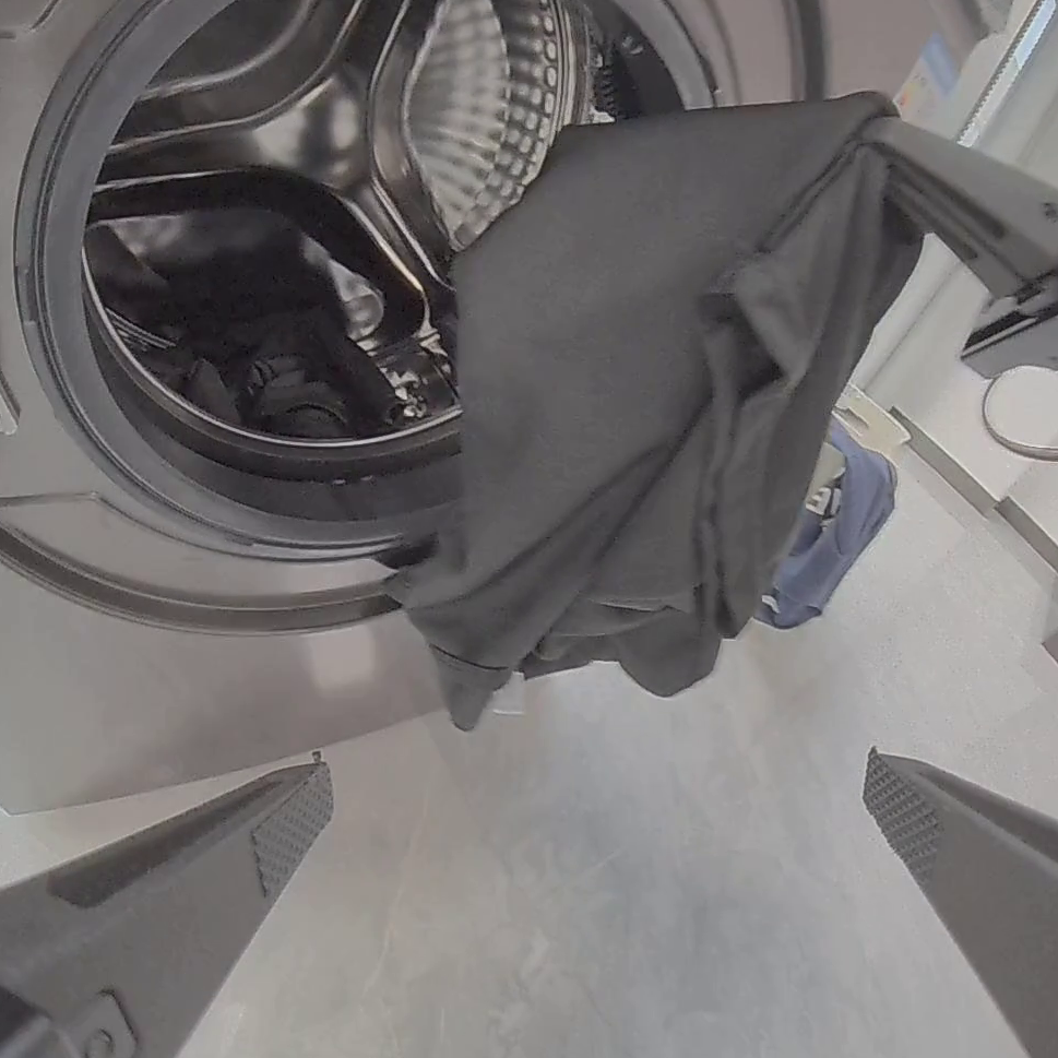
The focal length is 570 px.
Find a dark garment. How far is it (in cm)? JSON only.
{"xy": [664, 324], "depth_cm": 15.6}
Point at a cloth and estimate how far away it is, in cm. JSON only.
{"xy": [845, 511], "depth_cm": 67.8}
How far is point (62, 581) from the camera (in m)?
0.21
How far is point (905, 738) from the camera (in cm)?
86.8
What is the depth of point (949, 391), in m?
2.04
